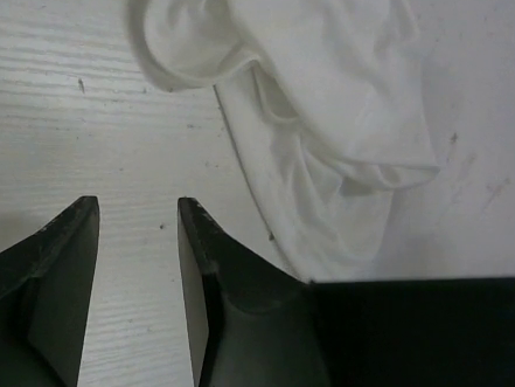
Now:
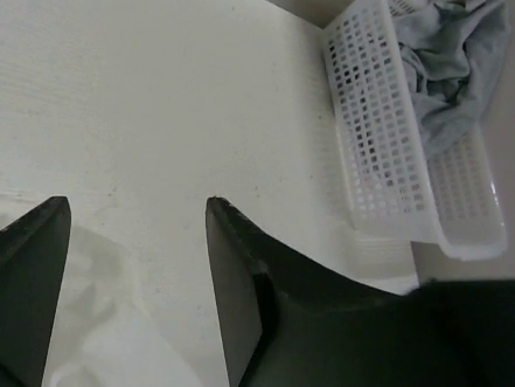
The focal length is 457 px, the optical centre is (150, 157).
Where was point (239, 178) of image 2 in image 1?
out of view
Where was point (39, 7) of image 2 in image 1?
out of view
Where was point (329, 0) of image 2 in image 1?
out of view
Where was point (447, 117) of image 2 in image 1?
out of view
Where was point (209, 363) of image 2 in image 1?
[423, 78]
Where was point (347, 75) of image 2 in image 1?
out of view
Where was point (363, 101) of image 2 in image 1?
out of view
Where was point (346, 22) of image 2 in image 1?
out of view
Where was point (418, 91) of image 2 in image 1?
out of view
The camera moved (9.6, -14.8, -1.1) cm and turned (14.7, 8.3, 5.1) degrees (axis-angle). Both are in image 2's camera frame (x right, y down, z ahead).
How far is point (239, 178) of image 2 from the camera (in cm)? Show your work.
Same point in image 1: out of view, so can't triangulate
Estimated depth ~ 44.0 cm
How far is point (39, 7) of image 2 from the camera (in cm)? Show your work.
Same point in image 1: out of view, so can't triangulate
Estimated depth ~ 34.4 cm
